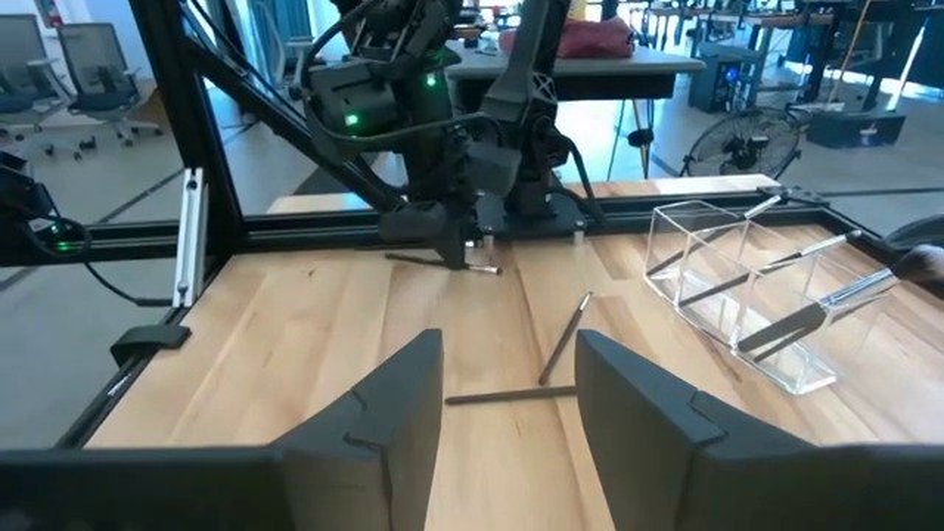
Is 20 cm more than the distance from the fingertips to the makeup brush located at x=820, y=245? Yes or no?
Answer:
No
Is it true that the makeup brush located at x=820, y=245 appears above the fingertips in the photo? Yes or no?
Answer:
Yes
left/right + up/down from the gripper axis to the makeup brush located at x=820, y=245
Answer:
Right 26.3 cm / down 5.7 cm
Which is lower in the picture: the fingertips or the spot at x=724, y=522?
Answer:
The spot at x=724, y=522
